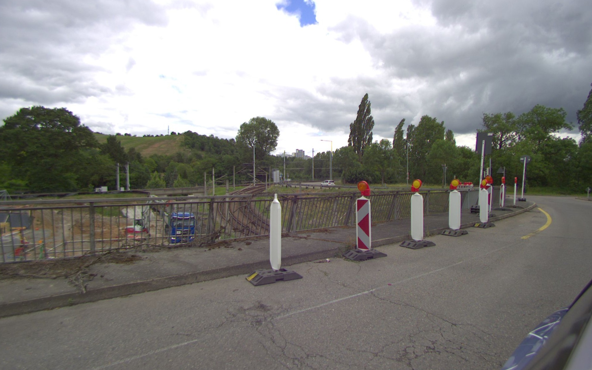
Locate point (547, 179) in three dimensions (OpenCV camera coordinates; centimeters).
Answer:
(4886, -99, 6042)

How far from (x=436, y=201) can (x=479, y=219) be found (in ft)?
6.38

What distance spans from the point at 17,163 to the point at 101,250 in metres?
55.8

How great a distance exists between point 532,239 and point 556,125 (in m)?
68.5

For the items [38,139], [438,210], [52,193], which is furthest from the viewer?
[52,193]

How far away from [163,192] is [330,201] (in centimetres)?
7395

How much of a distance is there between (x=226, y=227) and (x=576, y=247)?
781cm

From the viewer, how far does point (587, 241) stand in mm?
7678

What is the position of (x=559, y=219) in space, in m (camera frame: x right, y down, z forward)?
(10.27, 1.30, 12.17)

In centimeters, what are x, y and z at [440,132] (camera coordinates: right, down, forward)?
(3712, -1307, 7923)

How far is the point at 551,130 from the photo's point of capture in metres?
64.9

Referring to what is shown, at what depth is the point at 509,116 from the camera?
63256 mm

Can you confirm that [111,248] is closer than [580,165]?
Yes

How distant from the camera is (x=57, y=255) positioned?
28.7 meters

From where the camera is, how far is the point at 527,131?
59.9 metres

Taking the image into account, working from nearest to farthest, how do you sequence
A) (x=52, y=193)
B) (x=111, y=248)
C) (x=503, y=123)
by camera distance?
(x=111, y=248), (x=503, y=123), (x=52, y=193)

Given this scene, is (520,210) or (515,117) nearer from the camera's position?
(520,210)

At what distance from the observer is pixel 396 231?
8.39 meters

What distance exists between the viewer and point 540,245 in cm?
722

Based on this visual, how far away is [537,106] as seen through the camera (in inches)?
2449

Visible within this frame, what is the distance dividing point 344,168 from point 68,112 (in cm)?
6736

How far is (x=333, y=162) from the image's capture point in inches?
2907

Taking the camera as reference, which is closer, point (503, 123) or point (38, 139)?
point (503, 123)
